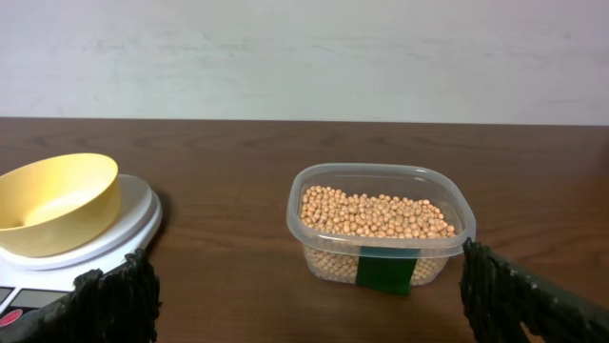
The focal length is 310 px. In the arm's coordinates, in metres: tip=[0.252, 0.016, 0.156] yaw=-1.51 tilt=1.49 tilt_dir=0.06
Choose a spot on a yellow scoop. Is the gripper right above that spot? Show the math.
Yellow scoop: at (60, 193)
Going straight down, the gripper lands: below the picture
Error right in the picture ≈ -0.257 m
Error up in the picture ≈ 0.203 m
Picture right, in the arm's axes = (cos(yaw), sin(yaw)) = (cos(-1.51), sin(-1.51)) = (0.061, -0.998)
Picture up, in the arm's axes = (-sin(yaw), cos(yaw)) = (0.998, 0.061)
Move = error right × picture right + error up × picture up = -0.257 × (0.061, -0.998) + 0.203 × (0.998, 0.061) = (0.187, 0.269) m
New position = tip + move = (0.252, 0.016) + (0.187, 0.269) = (0.439, 0.285) m
Length of the move = √(0.187² + 0.269²) = 0.328 m
Lined up (within 0.02 m)? 0.328 ≥ 0.02, so no
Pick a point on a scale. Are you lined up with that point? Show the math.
Scale: at (36, 277)
Going straight down, the gripper lands: below the picture
Error right in the picture ≈ -0.238 m
Error up in the picture ≈ 0.124 m
Picture right, in the arm's axes = (cos(yaw), sin(yaw)) = (cos(-1.51), sin(-1.51)) = (0.061, -0.998)
Picture up, in the arm's axes = (-sin(yaw), cos(yaw)) = (0.998, 0.061)
Move = error right × picture right + error up × picture up = -0.238 × (0.061, -0.998) + 0.124 × (0.998, 0.061) = (0.109, 0.245) m
New position = tip + move = (0.252, 0.016) + (0.109, 0.245) = (0.361, 0.261) m
Length of the move = √(0.109² + 0.245²) = 0.268 m
Lined up (within 0.02 m)? 0.268 ≥ 0.02, so no
